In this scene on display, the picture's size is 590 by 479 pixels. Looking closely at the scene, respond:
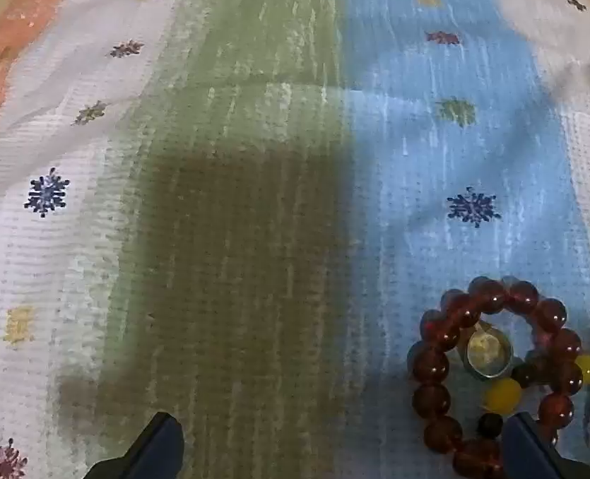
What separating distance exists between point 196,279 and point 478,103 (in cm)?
16.1

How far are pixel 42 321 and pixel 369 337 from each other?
12.8 centimetres

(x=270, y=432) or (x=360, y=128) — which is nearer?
(x=270, y=432)

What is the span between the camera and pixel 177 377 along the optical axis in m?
0.142

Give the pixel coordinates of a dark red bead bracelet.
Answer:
[497, 361]

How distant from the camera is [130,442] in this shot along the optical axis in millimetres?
131

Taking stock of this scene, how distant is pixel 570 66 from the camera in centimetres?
22.1

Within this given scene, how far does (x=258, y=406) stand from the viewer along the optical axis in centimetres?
13.8

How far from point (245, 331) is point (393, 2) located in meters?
0.225

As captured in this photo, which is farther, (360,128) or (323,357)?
(360,128)

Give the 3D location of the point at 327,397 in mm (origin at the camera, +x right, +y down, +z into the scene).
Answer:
(11, 53, 139)

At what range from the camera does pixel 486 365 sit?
14.3cm

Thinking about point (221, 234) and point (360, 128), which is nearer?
point (221, 234)

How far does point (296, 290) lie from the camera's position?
158 millimetres

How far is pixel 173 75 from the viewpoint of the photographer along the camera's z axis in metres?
0.217

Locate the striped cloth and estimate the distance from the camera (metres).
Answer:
(263, 121), 0.194 metres

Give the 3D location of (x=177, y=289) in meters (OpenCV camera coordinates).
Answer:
(-0.044, 0.018, 0.157)

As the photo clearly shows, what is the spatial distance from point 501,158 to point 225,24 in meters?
0.174

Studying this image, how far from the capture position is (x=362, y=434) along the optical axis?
13.3 centimetres
